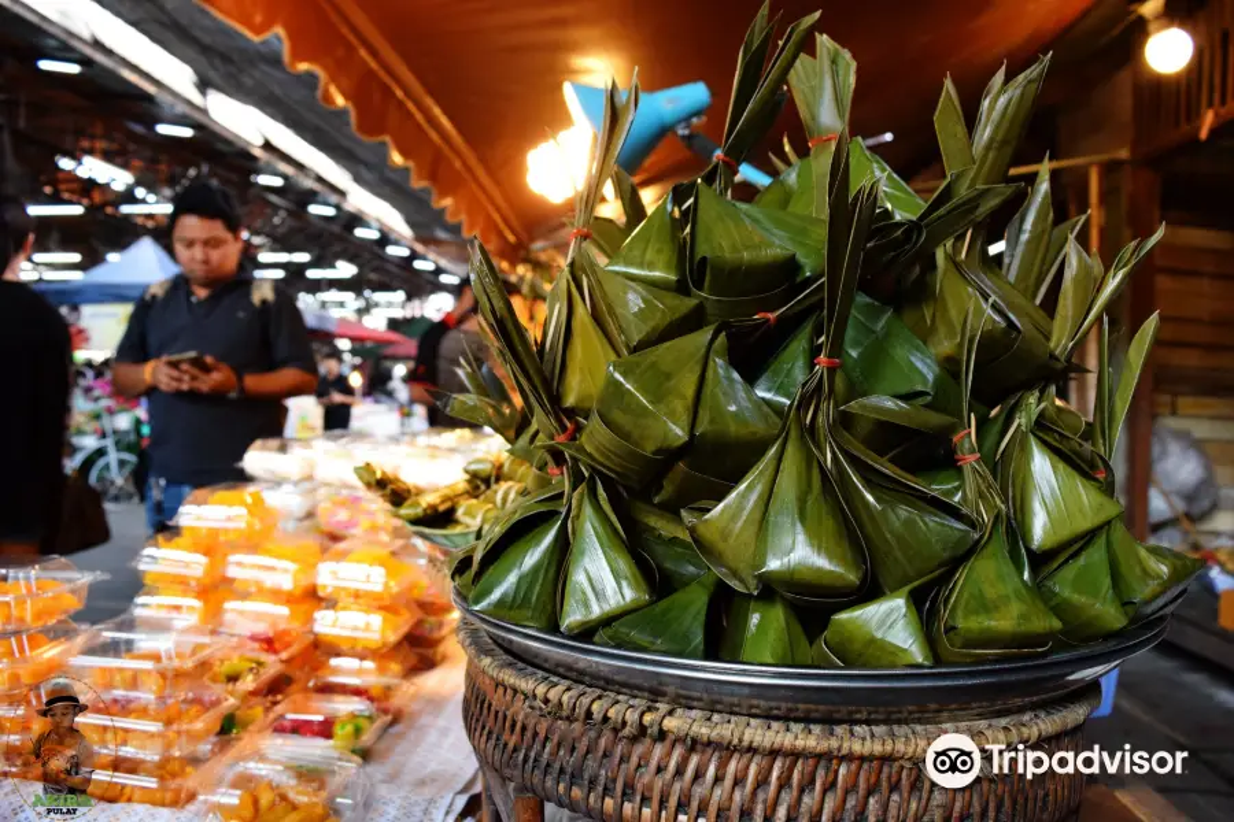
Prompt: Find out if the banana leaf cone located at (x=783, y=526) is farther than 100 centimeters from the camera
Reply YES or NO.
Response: NO

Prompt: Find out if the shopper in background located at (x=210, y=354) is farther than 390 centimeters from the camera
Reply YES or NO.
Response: NO

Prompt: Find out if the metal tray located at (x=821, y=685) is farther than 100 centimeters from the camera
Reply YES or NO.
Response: NO

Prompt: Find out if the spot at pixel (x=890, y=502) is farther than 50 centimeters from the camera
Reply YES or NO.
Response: YES

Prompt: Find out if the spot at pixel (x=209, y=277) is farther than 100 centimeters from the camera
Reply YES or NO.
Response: YES

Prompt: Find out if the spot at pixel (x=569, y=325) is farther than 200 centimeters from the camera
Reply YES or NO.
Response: NO

